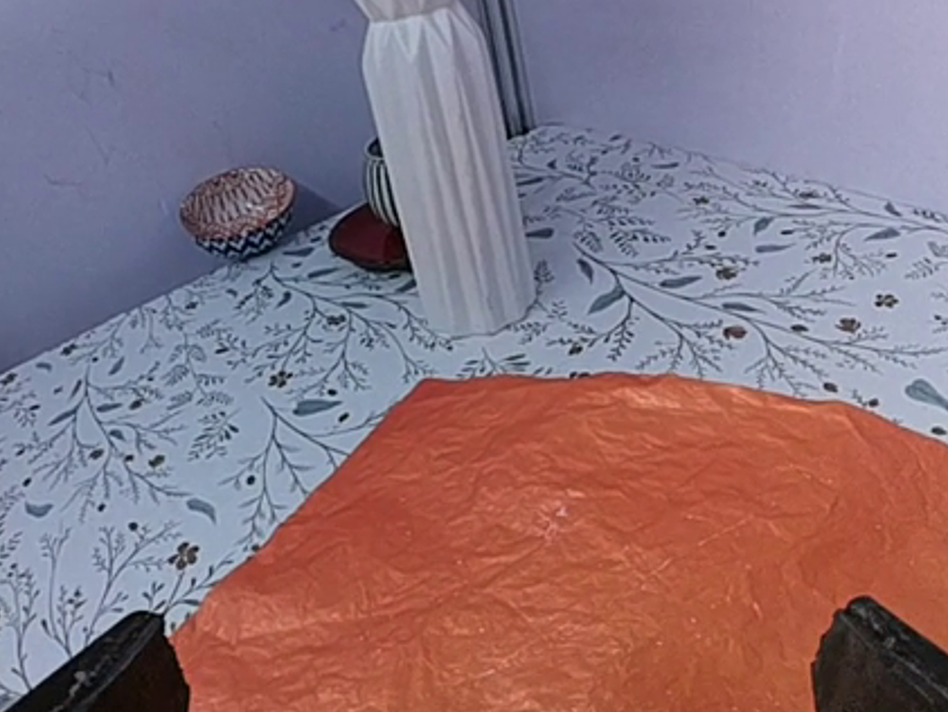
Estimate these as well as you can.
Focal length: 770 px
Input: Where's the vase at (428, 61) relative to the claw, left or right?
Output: left
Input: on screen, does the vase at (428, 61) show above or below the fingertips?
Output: above
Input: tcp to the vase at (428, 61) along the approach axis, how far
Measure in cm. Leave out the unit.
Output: 38.4
